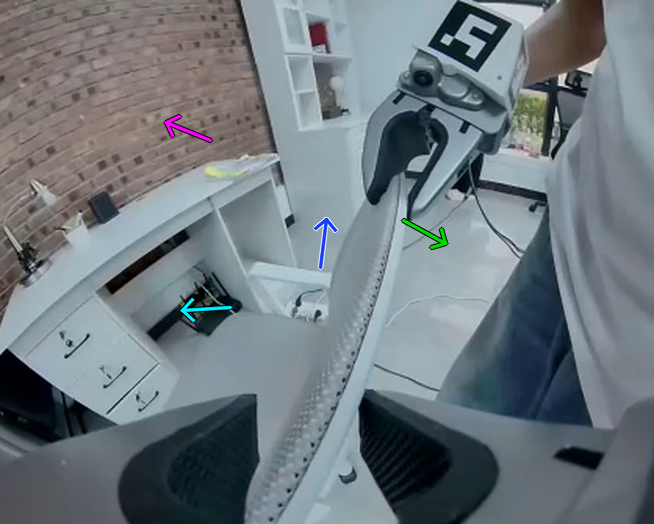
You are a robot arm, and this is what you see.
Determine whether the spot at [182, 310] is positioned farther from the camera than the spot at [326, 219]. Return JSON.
{"answer": false}
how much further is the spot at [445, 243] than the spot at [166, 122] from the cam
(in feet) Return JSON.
{"answer_ft": 1.7}
